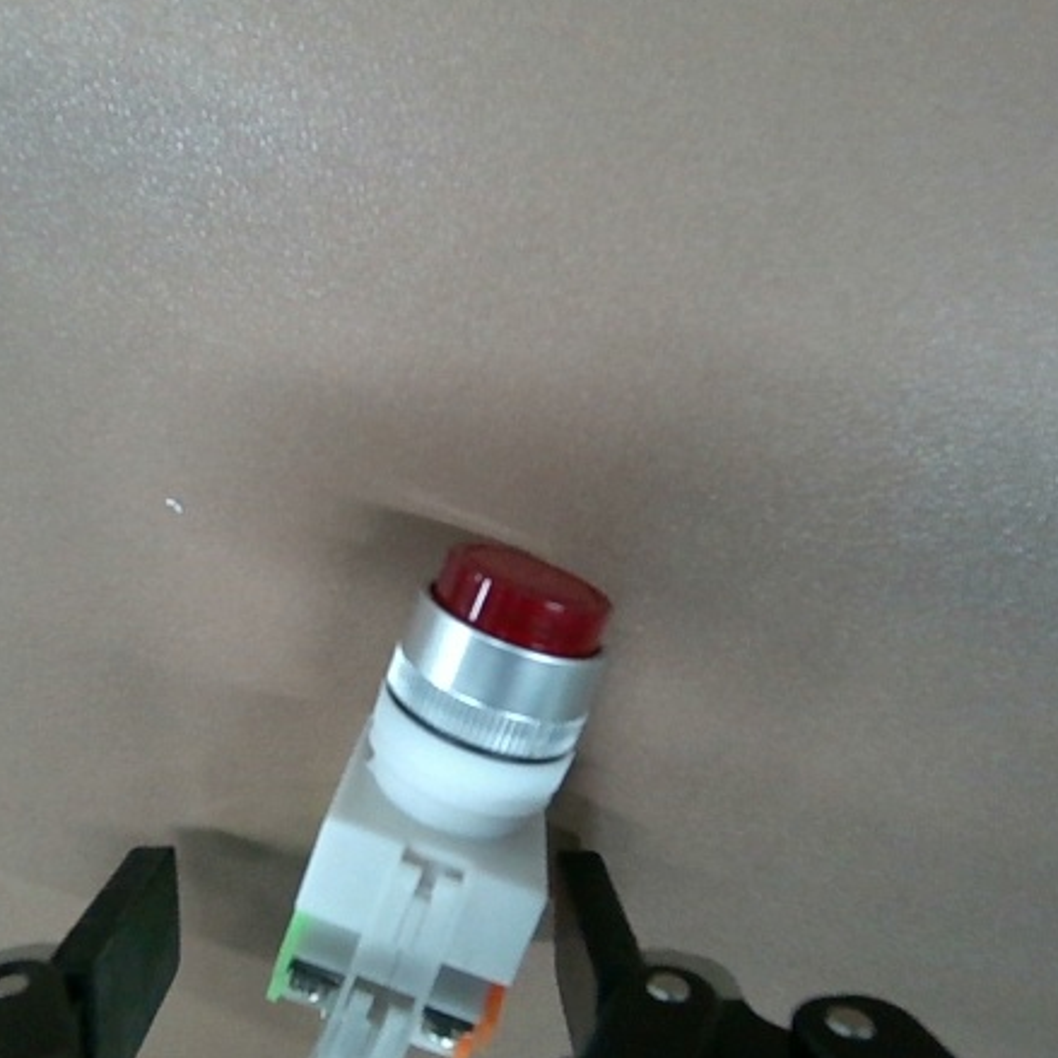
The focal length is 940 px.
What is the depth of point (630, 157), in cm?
12.7
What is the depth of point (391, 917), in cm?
12.0
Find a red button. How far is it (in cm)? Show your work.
Location: (529, 603)
Endpoints: (443, 565), (599, 635)
Apparent span = sqrt((599 - 443)^2 + (635 - 565)^2) = 171 px
Actual span ≈ 2.3 cm
Distance = focal length * actual span / apparent span = 940 * 2.3 / 171 = 12.6 cm
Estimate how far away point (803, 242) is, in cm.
12.8
